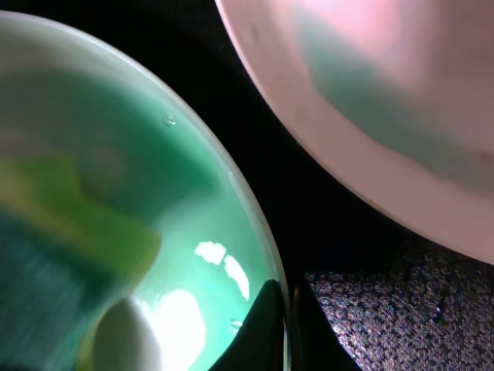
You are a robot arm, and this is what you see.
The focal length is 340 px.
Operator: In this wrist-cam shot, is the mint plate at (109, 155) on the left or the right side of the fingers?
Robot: Pretty sure it's left.
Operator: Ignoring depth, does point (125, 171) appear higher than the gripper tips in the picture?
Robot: Yes.
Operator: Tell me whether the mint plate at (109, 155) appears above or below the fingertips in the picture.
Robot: In the picture, the mint plate at (109, 155) is above the fingertips.
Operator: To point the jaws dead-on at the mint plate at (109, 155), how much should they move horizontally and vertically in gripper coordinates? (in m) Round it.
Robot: It's 0.06 m to the left and 0.03 m up.
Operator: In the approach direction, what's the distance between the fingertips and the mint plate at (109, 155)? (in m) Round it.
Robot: About 0.03 m.
